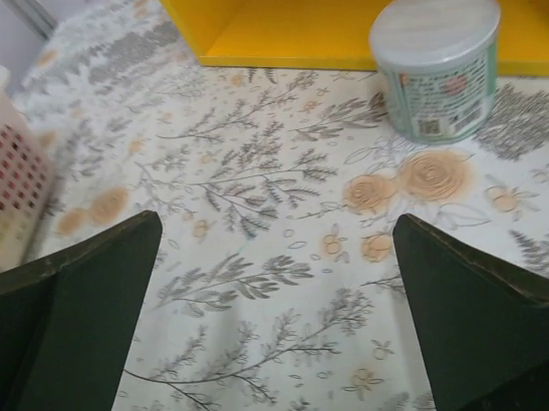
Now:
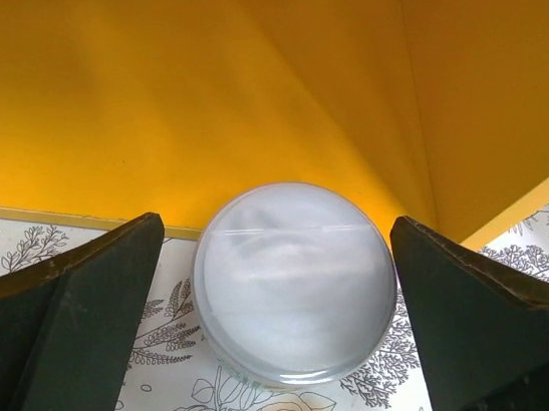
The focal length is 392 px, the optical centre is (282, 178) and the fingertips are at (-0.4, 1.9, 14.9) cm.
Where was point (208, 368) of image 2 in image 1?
[387, 132]
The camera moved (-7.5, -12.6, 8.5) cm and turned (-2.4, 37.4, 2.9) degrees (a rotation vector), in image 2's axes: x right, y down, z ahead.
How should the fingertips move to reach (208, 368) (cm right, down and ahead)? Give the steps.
Same point in image 1: (387, 132)
Lens distortion: small
Corrected for the turn = (387, 132) rotated by (2.4, -37.4, -2.9) degrees = (117, 113)
Parallax in y = 113 − 368 = -255 px
Pixels from centre = 113 − 178 = -65 px
Depth = (focal length × move down − pixels from centre × move ahead) / parallax = (392 × (-12.6) − (-65) × 8.5) / (-255) = (-4939.2 − (-552.5)) / (-255) = -4386.7 / (-255) = 17.2 cm
Right of the camera = (x − centre x) × depth / focal length = (208 − 282) × 17.2 / 392 = -3.2 cm
Down from the camera = (y − centre y) × depth / focal length = (368 − 178) × 17.2 / 392 = 8.3 cm
Offset = (right, down, depth) − fingertips = (-3.2, 8.3, 17.2) − (-0.4, 1.9, 14.9) = (-2.8, 6.4, 2.3) cm
Between the fingers? no
